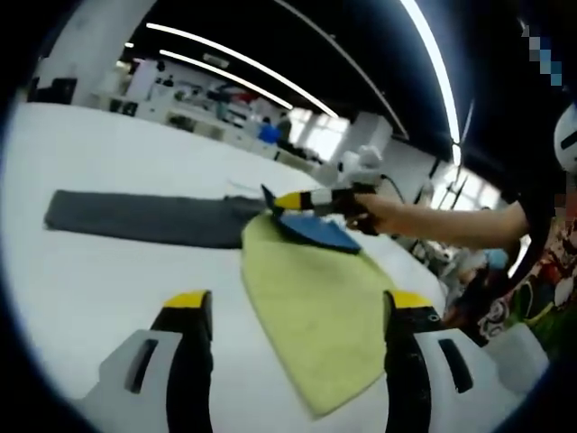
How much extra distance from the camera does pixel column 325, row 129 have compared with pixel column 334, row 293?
208 in.
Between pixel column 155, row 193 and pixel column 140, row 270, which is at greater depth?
Pixel column 155, row 193.
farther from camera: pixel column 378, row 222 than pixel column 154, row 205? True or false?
True.
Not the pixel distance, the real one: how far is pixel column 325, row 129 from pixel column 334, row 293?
236 in.
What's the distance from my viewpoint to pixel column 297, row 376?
5 in.
